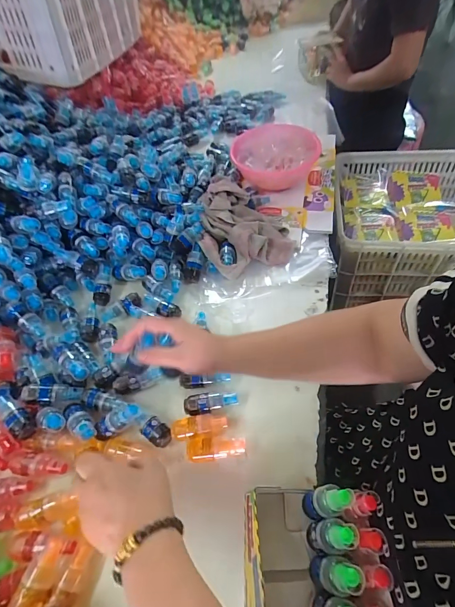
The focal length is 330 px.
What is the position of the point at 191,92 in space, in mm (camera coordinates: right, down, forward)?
(-122, -732, 1171)

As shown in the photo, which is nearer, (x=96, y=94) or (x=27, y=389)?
(x=27, y=389)

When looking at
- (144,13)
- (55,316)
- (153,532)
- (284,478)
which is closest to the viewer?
(153,532)

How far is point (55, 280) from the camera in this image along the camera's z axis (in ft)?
2.119

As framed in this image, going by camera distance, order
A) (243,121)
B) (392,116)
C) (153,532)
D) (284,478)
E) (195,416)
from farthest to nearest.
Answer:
(392,116), (243,121), (195,416), (284,478), (153,532)

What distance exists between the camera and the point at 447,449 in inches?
9.32

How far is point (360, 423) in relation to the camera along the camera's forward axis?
506 millimetres

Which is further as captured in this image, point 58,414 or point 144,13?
point 144,13

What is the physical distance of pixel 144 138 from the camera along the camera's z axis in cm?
92.9

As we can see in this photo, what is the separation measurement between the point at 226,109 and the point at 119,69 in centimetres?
41.9

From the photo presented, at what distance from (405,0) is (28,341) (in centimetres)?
119.9

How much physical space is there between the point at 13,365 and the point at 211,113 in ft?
3.026

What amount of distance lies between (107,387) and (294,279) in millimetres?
373

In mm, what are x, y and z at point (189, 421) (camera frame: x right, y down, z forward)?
(-51, 167, 460)

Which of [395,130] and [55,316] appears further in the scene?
[395,130]

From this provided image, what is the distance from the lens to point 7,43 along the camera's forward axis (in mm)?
939

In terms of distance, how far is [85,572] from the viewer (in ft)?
1.233

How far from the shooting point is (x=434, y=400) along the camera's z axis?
26.0cm

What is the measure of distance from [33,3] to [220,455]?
111.2cm

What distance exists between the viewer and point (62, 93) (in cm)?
102.4

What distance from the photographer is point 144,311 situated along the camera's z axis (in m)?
0.590

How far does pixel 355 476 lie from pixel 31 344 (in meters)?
0.561

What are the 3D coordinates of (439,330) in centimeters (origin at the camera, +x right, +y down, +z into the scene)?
(19.6, 2.6, 28.8)
